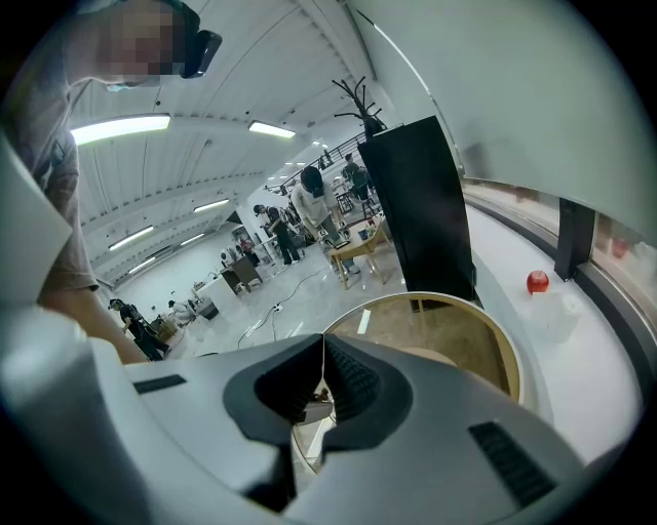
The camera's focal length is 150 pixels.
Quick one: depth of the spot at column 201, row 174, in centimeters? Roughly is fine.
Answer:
266
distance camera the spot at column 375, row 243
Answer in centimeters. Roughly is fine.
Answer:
141
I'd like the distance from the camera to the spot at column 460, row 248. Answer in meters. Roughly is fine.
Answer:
0.67
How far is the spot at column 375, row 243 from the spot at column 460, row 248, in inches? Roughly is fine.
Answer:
31
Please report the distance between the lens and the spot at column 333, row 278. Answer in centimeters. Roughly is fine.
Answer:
207
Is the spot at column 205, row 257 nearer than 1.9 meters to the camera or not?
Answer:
no
